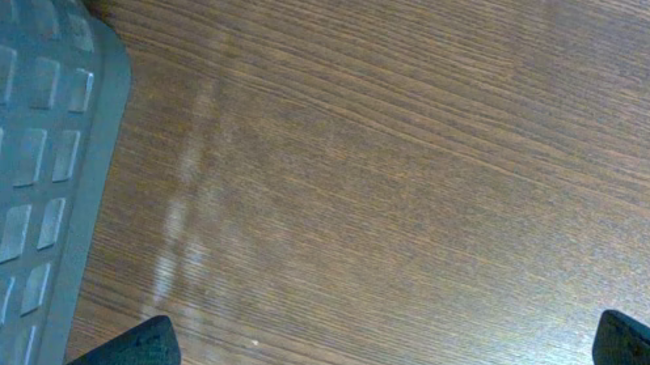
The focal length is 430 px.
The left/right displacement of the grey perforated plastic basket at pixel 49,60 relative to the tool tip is 0.150 metres left.
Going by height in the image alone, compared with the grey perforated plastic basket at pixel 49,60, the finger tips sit lower.
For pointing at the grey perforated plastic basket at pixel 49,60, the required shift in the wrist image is up.
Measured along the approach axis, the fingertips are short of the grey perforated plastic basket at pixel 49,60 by 0.121 metres.
